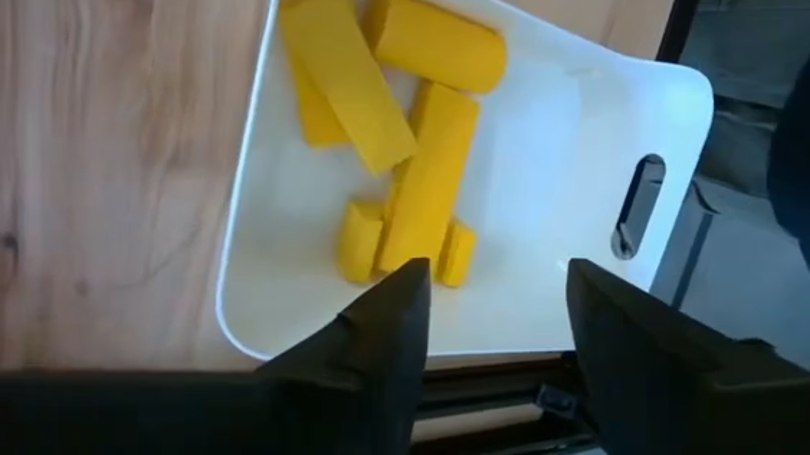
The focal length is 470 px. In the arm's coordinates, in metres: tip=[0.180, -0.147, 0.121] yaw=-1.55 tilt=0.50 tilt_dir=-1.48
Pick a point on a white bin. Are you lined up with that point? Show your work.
White bin: at (590, 108)
Spot straight below the gripper: (349, 163)
Gap right in the picture ≈ 0.138 m
Gap up in the picture ≈ 0.019 m
Picture right, in the arm's axes = (cos(yaw), sin(yaw)) = (cos(-1.55), sin(-1.55)) = (0.021, -1.000)
Picture up, in the arm's axes = (-sin(yaw), cos(yaw)) = (1.000, 0.021)
Move = gap right * picture right + gap up * picture up = 0.138 * (0.021, -1.000) + 0.019 * (1.000, 0.021) = (0.022, -0.138) m
New position = tip + move = (0.180, -0.147) + (0.022, -0.138) = (0.202, -0.285) m
Length of the move = sqrt(0.022^2 + (-0.138)^2) = 0.140 m
Lined up (within 0.02 m)? 0.140 >= 0.02, so no
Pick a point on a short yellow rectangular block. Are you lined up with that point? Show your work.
Short yellow rectangular block: at (363, 221)
Spot straight below the gripper: (349, 163)
Gap right in the picture ≈ -0.001 m
Gap up in the picture ≈ -0.022 m
Picture right, in the arm's axes = (cos(yaw), sin(yaw)) = (cos(-1.55), sin(-1.55)) = (0.021, -1.000)
Picture up, in the arm's axes = (-sin(yaw), cos(yaw)) = (1.000, 0.021)
Move = gap right * picture right + gap up * picture up = -0.001 * (0.021, -1.000) + (-0.022) * (1.000, 0.021) = (-0.022, 0.001) m
New position = tip + move = (0.180, -0.147) + (-0.022, 0.001) = (0.158, -0.146) m
Length of the move = sqrt((-0.022)^2 + 0.001^2) = 0.022 m
Lined up (within 0.02 m)? 0.022 >= 0.02, so no
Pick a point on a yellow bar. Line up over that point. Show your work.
Yellow bar: at (446, 110)
Spot straight below the gripper: (349, 163)
Gap right in the picture ≈ 0.043 m
Gap up in the picture ≈ 0.025 m
Picture right, in the arm's axes = (cos(yaw), sin(yaw)) = (cos(-1.55), sin(-1.55)) = (0.021, -1.000)
Picture up, in the arm's axes = (-sin(yaw), cos(yaw)) = (1.000, 0.021)
Move = gap right * picture right + gap up * picture up = 0.043 * (0.021, -1.000) + 0.025 * (1.000, 0.021) = (0.026, -0.042) m
New position = tip + move = (0.180, -0.147) + (0.026, -0.042) = (0.206, -0.189) m
Length of the move = sqrt(0.026^2 + (-0.042)^2) = 0.049 m
Lined up before the move (within 0.02 m)? 0.049 >= 0.02, so no
